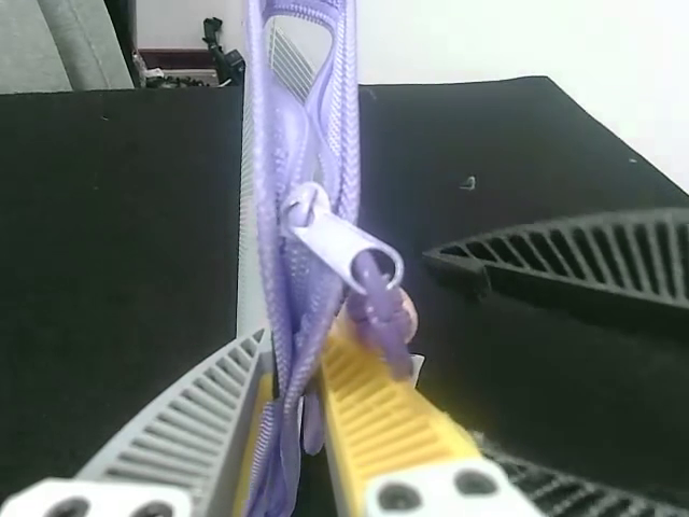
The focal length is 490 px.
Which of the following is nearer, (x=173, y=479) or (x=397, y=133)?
(x=173, y=479)

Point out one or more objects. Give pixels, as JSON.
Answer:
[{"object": "silver slider", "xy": [335, 242]}]

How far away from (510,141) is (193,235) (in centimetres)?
35.3

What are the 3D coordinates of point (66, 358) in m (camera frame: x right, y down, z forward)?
(-0.146, 0.058, 0.270)

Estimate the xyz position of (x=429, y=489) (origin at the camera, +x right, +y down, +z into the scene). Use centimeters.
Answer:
(1.4, 3.4, 7.0)

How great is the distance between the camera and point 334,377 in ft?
0.364

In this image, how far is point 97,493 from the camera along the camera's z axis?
2.71 inches

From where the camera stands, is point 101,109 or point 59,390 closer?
point 59,390

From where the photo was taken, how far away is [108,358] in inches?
10.83

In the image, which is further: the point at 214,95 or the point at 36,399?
the point at 214,95

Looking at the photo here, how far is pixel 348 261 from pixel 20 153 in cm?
35.6

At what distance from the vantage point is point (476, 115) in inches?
21.31

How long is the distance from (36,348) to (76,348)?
21 millimetres

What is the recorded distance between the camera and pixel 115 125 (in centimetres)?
40.1

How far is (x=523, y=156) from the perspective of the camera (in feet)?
1.664

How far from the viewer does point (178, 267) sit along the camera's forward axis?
0.325 metres

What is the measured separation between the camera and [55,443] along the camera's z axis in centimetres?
24.1
